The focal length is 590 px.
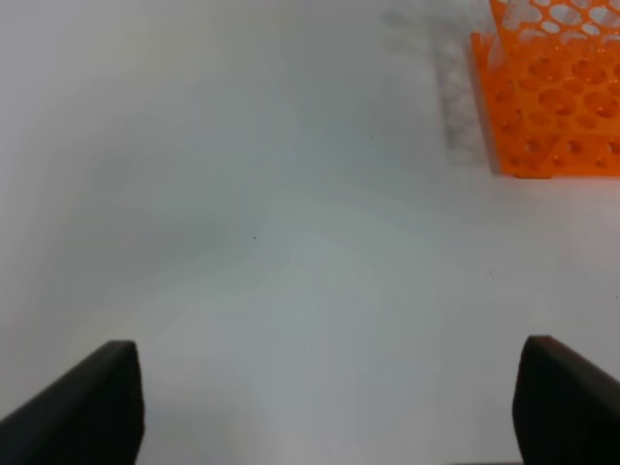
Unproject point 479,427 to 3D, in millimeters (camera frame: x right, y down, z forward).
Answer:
(95, 111, 344)

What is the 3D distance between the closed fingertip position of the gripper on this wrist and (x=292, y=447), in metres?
0.220

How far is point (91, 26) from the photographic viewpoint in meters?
0.514

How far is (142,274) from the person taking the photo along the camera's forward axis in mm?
378

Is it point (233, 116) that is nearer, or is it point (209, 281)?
point (209, 281)

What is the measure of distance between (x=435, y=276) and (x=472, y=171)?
0.107m

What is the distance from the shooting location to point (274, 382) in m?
0.346

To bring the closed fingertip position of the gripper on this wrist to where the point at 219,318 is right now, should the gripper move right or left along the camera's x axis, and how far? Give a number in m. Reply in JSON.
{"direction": "left", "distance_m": 0.063}

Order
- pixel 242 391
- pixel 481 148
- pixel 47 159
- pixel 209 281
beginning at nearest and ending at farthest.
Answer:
pixel 242 391
pixel 209 281
pixel 47 159
pixel 481 148

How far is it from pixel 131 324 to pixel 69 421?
0.277 meters

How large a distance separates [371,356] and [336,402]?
37mm

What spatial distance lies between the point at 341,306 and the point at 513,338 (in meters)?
0.113

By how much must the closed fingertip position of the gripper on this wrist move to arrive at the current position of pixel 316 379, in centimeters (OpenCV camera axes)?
(-0.3, 5.5, 22.6)

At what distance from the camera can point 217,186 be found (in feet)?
1.397

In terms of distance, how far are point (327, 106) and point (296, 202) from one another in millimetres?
107

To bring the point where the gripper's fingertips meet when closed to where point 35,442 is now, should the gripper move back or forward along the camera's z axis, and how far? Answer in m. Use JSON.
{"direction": "back", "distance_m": 0.040}

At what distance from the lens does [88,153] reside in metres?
0.431

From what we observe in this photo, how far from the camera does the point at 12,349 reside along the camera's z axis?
34.1 centimetres

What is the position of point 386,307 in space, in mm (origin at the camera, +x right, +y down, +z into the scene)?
(46, 47, 383)

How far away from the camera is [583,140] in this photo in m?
0.461

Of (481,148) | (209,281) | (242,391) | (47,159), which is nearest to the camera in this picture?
(242,391)

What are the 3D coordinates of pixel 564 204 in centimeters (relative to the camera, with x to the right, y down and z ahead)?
(19.0, -2.4, 45.3)

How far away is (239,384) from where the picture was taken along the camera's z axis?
0.343m

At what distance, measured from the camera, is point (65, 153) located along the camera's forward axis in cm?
42.9

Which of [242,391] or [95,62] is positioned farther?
[95,62]

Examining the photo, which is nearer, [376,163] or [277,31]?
[376,163]

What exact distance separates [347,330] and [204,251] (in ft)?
0.356
